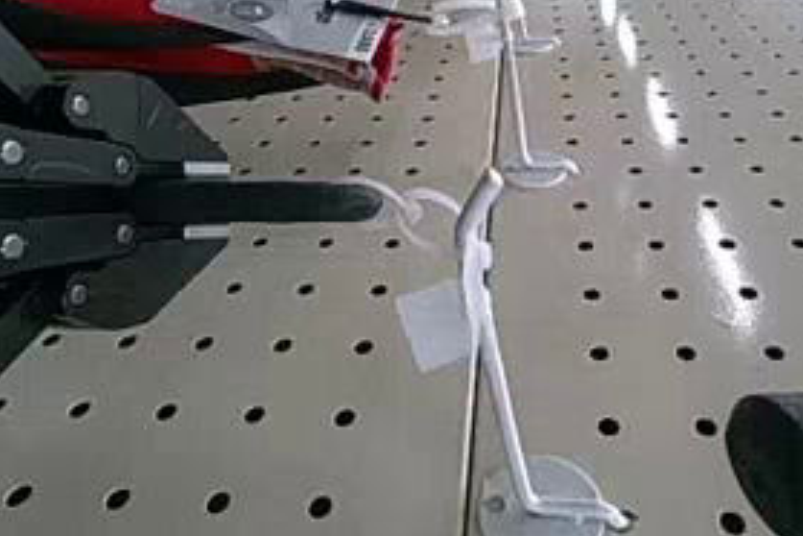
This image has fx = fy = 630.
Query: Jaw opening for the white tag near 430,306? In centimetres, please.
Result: approx. 1.2 cm
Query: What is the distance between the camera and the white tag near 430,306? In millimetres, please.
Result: approx. 126 mm
